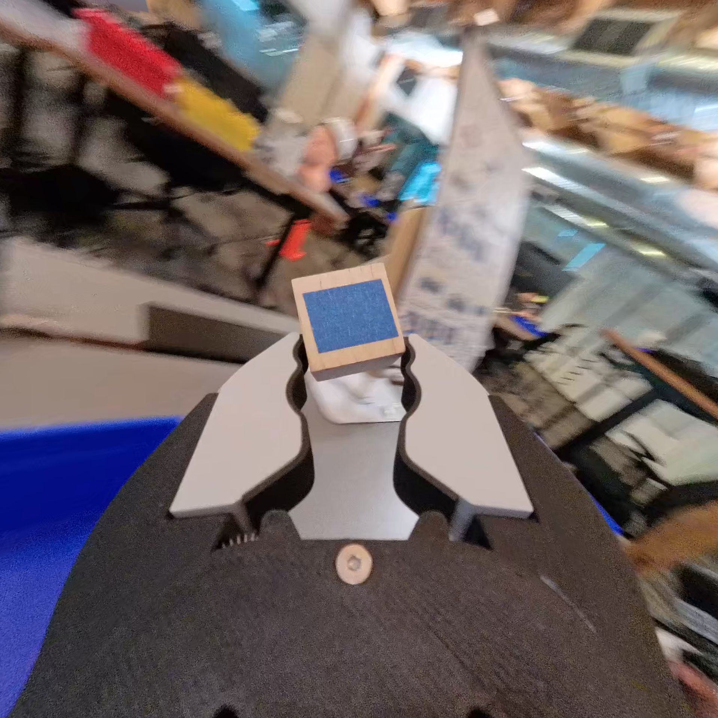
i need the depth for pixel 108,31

About 1014 mm.

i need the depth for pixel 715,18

About 2097 mm.

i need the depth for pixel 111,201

About 1629 mm.

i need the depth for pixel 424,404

About 89 mm.

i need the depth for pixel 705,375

About 1407 mm.

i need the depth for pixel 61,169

About 1380 mm.

